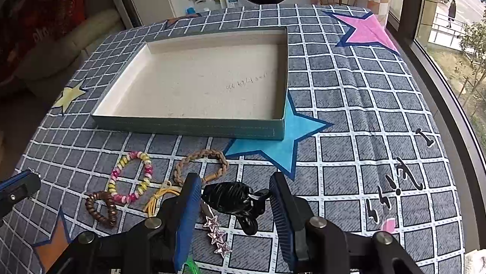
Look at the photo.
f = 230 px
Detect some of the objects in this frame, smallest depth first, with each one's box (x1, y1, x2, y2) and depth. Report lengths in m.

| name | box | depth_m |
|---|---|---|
| brown braided bracelet | [85, 191, 117, 228] | 0.219 |
| brown braided bracelet | [173, 149, 229, 187] | 0.248 |
| colorful beaded bracelet | [107, 152, 153, 205] | 0.265 |
| shallow rectangular box | [92, 26, 288, 140] | 0.339 |
| beige sofa | [15, 9, 124, 104] | 1.118 |

